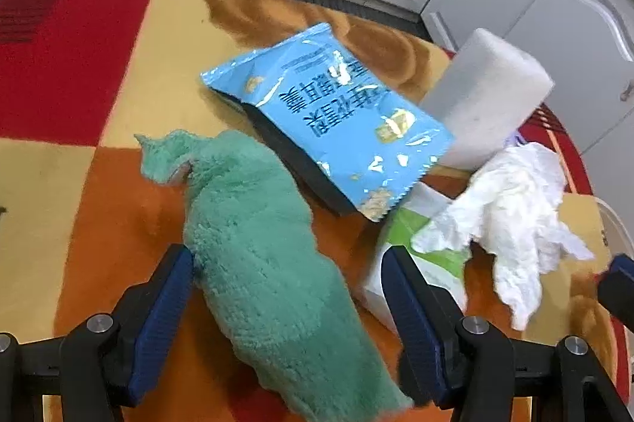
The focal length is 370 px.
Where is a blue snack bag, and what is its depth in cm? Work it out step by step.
Position in the image: (369, 142)
Opposite edges: (267, 48), (408, 188)
Apparent size = sqrt((408 - 267)**2 + (188 - 48)**2) = 199 px
True size ~ 9.9 cm
Depth = focal length * true size / apparent size = 370 * 9.9 / 199 = 18.4 cm
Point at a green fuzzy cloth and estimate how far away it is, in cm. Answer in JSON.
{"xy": [283, 306], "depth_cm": 10.4}
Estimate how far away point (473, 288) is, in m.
0.185
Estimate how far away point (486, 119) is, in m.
0.187
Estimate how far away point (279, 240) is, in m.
0.115
